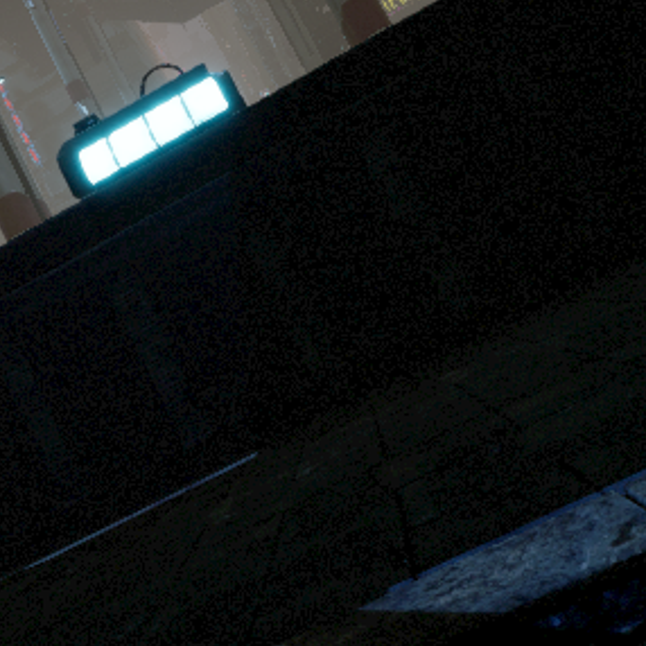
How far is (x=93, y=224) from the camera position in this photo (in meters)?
4.69

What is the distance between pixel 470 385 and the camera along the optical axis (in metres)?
3.34

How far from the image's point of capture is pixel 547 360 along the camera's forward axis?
10.1 ft

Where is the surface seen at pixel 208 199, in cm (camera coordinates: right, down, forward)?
(-75, -80, 452)

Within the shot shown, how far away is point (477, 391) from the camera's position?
313cm

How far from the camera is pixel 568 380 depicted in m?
2.60

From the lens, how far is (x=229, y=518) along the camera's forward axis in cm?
308

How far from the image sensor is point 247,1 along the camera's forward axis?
62.0 metres

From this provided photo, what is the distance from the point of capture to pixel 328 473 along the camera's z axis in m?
3.00

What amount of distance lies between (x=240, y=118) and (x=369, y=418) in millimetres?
2179

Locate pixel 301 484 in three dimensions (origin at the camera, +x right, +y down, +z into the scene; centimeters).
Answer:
(-11, 65, 304)

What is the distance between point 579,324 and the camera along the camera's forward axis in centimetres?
349

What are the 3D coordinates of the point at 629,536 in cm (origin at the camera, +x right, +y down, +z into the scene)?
(50, 35, 132)
